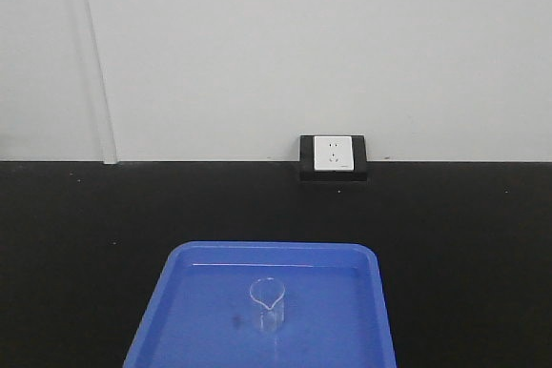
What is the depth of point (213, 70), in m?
1.000
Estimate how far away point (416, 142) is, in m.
1.072
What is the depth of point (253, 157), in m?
1.094
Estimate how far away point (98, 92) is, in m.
1.024
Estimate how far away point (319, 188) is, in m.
1.000
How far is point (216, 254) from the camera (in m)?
0.772
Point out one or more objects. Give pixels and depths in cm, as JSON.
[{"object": "blue plastic tray", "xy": [205, 290], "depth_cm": 72.5}]
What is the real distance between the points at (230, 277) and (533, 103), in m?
0.754
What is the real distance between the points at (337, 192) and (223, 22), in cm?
42.5
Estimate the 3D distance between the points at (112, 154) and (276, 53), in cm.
45.3
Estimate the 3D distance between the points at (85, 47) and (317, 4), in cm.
49.3
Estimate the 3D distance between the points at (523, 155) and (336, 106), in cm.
45.9
